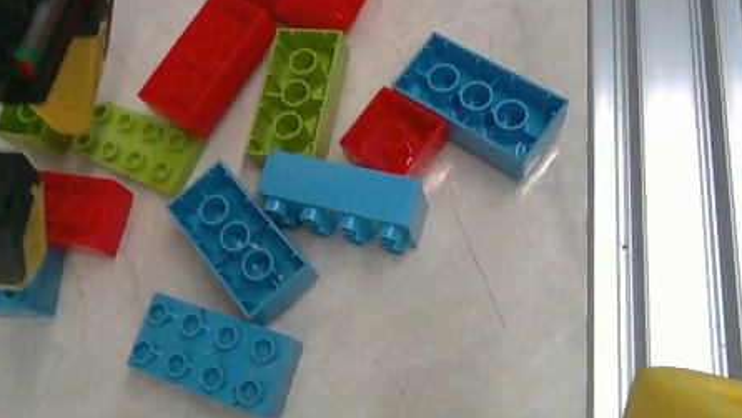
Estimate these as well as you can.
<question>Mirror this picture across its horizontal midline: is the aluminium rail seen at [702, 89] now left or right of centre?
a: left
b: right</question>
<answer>b</answer>
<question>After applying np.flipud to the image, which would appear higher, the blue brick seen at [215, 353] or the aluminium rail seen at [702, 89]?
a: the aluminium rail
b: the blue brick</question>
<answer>b</answer>
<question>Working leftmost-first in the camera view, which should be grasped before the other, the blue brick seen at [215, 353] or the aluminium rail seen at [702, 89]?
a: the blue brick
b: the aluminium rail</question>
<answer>a</answer>
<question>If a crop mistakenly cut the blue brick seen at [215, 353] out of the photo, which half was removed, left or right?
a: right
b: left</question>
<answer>b</answer>
